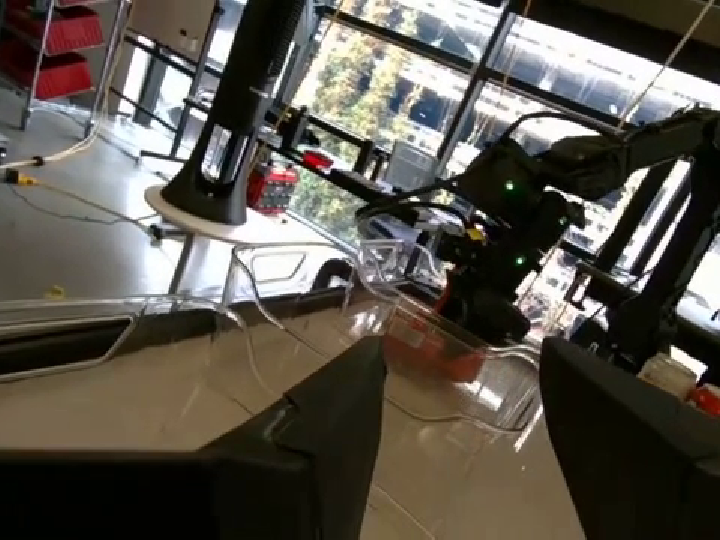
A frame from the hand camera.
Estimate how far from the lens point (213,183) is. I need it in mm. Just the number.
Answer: 1490
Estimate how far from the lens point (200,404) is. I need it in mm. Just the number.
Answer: 373
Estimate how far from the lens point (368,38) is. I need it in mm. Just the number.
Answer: 3754
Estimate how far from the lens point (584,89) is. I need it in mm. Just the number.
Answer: 3163
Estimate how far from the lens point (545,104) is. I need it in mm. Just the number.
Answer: 3287
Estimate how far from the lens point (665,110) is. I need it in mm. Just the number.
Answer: 2943
